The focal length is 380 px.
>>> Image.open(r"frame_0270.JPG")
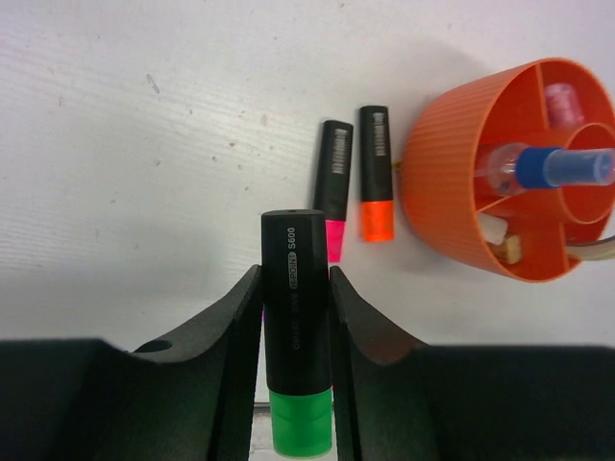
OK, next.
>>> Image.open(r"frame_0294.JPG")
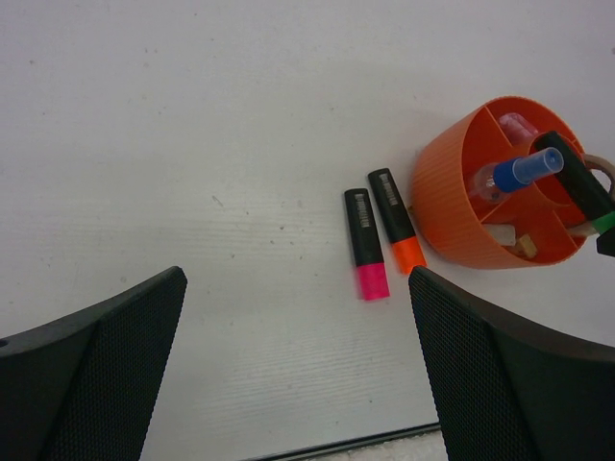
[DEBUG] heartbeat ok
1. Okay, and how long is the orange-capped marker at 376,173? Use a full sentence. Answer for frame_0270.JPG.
The longest measurement of the orange-capped marker at 376,173 is around 0.104 metres.
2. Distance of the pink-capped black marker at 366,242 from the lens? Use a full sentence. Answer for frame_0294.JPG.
The distance from the camera to the pink-capped black marker at 366,242 is 0.344 metres.
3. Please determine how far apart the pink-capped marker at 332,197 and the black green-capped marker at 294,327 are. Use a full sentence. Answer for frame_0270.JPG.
The Euclidean distance from the pink-capped marker at 332,197 to the black green-capped marker at 294,327 measures 0.149 metres.
